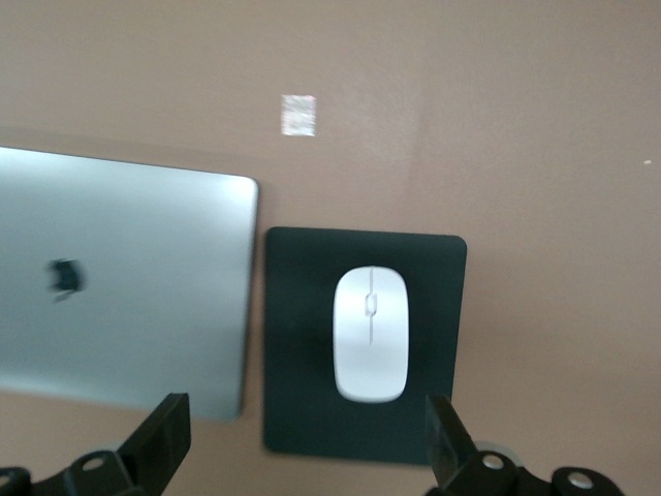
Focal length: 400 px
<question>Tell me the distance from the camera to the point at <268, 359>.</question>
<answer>around 34.3 cm</answer>
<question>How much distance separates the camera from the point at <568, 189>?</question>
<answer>around 30.5 cm</answer>
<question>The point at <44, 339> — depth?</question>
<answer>around 34.5 cm</answer>
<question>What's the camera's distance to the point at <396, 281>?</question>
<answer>around 31.9 cm</answer>
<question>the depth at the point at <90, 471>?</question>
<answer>around 10.1 cm</answer>
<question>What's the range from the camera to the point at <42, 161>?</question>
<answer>around 31.9 cm</answer>
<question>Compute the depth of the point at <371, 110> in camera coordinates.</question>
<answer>around 30.4 cm</answer>
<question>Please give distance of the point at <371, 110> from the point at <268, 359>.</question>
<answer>around 22.1 cm</answer>
